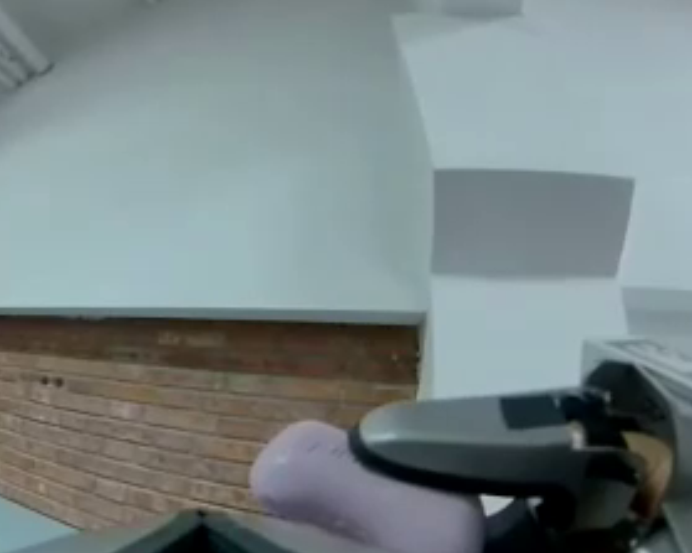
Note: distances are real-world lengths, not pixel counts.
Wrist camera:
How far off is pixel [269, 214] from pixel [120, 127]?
I get 73 cm.

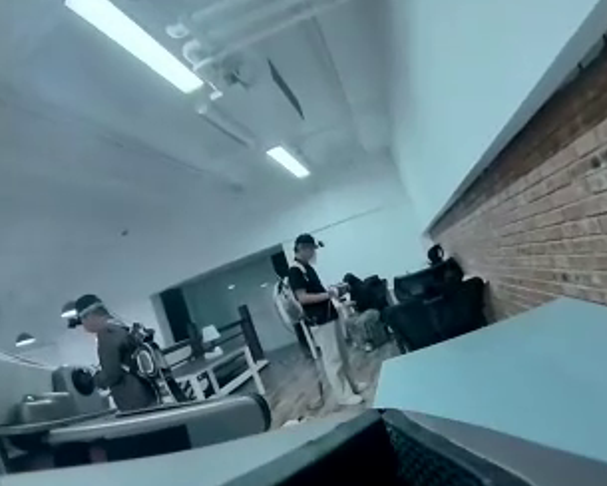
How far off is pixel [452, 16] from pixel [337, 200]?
I get 423 cm.

